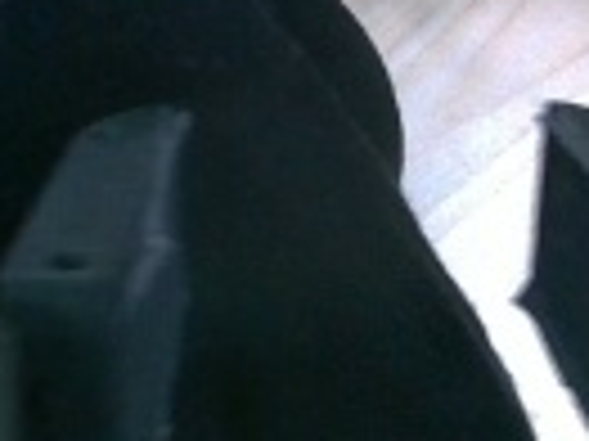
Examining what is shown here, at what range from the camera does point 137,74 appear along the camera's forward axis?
0.302ft

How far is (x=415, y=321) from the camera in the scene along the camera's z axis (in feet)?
0.321

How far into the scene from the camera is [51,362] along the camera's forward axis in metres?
0.070

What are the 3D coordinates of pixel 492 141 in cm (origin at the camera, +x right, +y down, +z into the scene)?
(3.6, -1.5, 17.8)

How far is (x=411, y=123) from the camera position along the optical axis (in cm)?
17.1

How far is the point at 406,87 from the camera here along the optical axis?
0.170 meters

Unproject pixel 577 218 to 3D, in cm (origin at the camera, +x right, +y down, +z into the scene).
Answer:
(2.4, 0.0, 8.6)

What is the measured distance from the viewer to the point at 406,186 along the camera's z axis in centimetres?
17.1

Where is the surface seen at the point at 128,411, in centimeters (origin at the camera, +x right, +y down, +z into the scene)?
(-1.2, 1.3, 7.0)

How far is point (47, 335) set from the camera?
2.77 inches

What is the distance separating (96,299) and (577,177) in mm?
43

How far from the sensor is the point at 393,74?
0.554 feet

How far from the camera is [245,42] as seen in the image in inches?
3.59
